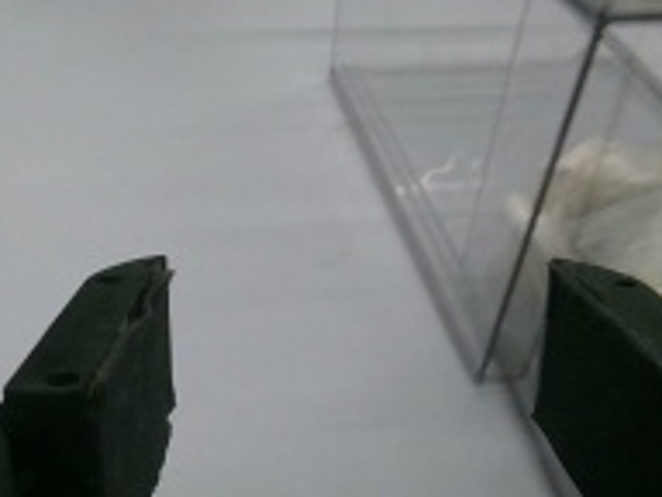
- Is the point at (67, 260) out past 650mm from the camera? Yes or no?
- No
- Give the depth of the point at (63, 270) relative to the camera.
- 319mm
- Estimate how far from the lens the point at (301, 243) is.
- 366mm
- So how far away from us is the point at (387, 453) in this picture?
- 275mm
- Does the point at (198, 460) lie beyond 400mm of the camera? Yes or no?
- No
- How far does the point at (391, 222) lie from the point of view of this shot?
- 385mm
